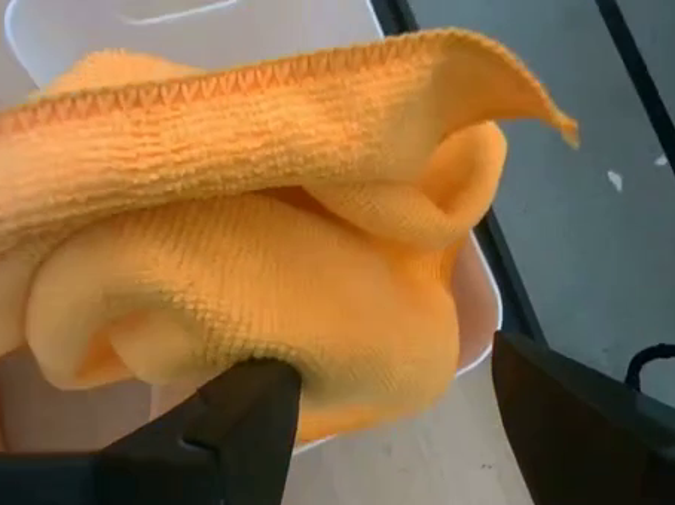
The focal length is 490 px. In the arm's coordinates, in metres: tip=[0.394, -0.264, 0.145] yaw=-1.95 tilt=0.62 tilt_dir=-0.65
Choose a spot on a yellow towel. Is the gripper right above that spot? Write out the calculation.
Yellow towel: at (182, 222)
Spot straight below the gripper: (398, 351)
Gap right in the picture ~ -0.046 m
Gap up in the picture ~ 0.020 m
Picture right, in the arm's axes = (cos(yaw), sin(yaw)) = (cos(-1.95), sin(-1.95)) = (-0.370, -0.929)
Picture up, in the arm's axes = (-sin(yaw), cos(yaw)) = (0.929, -0.370)
Move = gap right * picture right + gap up * picture up = -0.046 * (-0.370, -0.929) + 0.020 * (0.929, -0.370) = (0.036, 0.035) m
New position = tip + move = (0.394, -0.264) + (0.036, 0.035) = (0.430, -0.229) m
Distance to move = sqrt(0.036**2 + 0.035**2) = 0.050 m
Lined up (within 0.02 m)? 0.050 >= 0.02, so no
